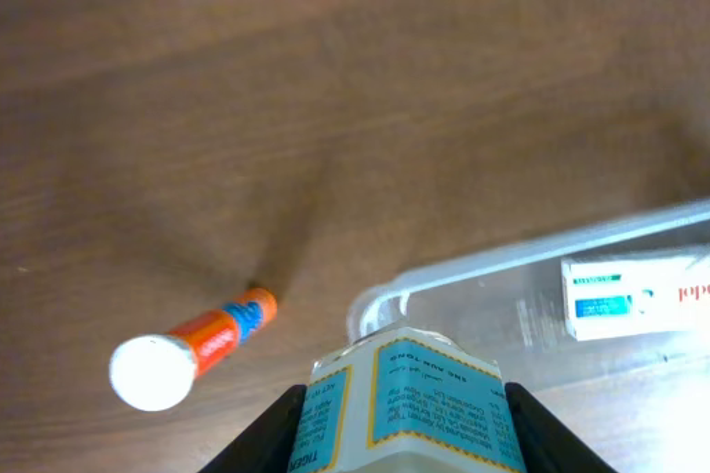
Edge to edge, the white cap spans 3.7 cm.
